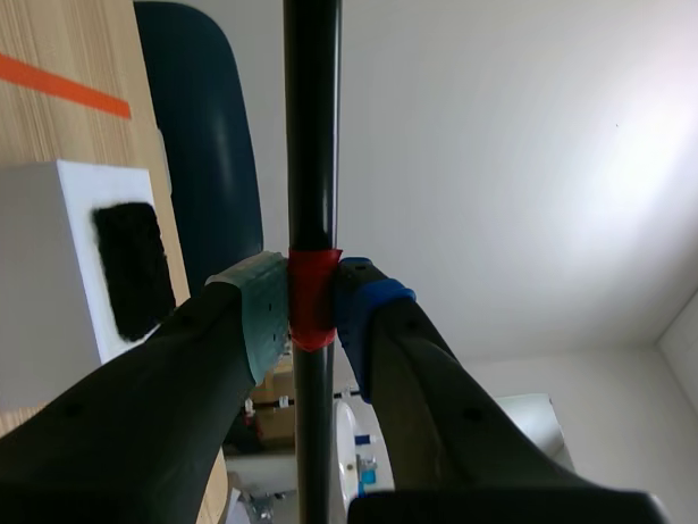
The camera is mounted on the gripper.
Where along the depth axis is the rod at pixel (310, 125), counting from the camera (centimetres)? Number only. 11
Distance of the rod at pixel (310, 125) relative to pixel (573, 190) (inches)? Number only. 70
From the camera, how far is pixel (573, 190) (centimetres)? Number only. 164
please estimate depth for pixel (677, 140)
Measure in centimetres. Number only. 151
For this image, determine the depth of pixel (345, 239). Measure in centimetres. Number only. 173
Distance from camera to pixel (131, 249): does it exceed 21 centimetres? yes
